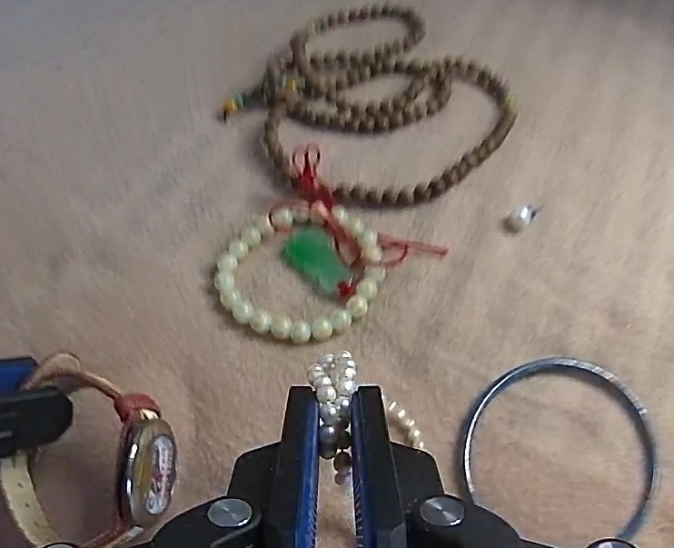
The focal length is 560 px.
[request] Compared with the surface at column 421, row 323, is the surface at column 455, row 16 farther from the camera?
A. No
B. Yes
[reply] B. Yes
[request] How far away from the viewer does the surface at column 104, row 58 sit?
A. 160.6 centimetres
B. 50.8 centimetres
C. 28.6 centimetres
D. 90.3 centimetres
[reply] C. 28.6 centimetres
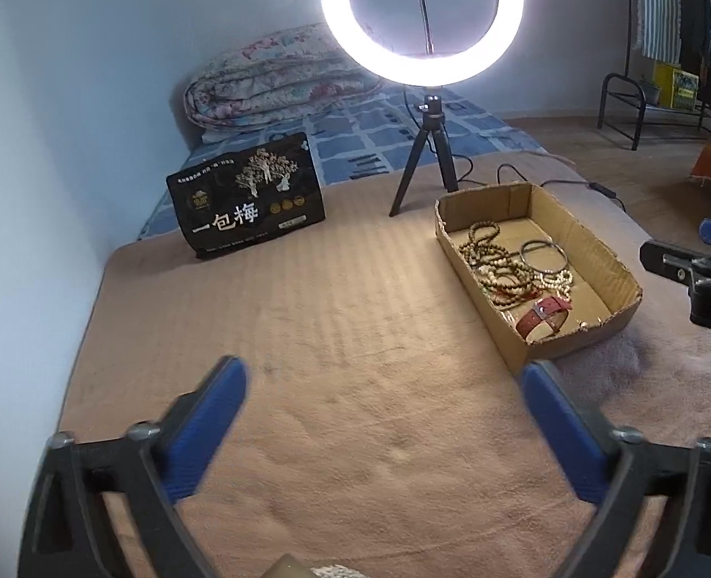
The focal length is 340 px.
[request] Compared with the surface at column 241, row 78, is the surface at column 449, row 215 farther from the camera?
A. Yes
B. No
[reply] B. No
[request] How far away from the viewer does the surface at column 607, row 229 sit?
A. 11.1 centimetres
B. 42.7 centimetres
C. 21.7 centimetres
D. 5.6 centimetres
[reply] B. 42.7 centimetres
